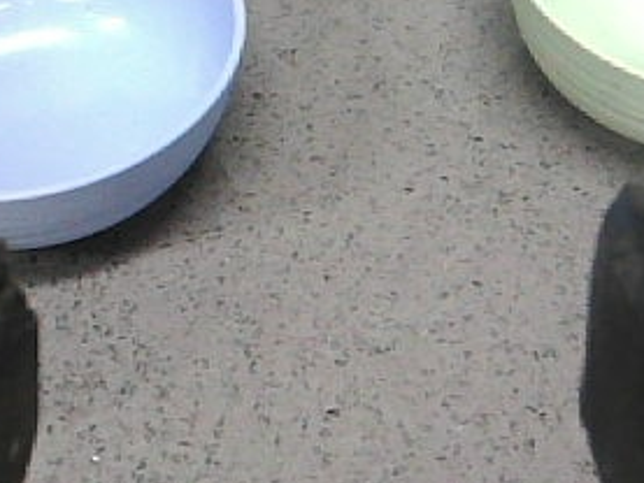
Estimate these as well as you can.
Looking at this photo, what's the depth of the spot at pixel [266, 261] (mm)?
The depth is 350 mm.

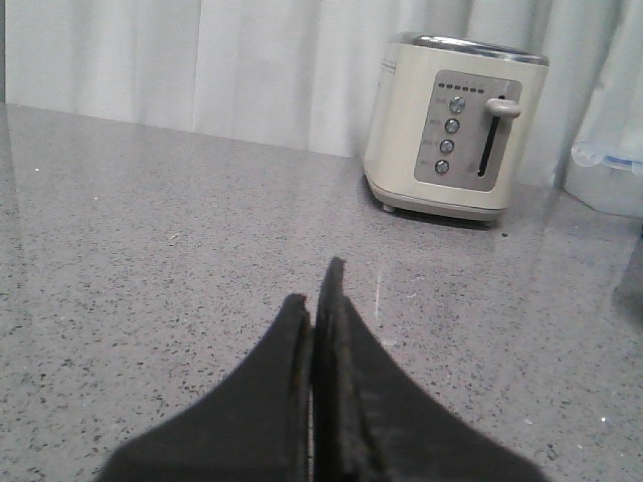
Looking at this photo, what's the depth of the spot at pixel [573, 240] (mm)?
The depth is 538 mm.

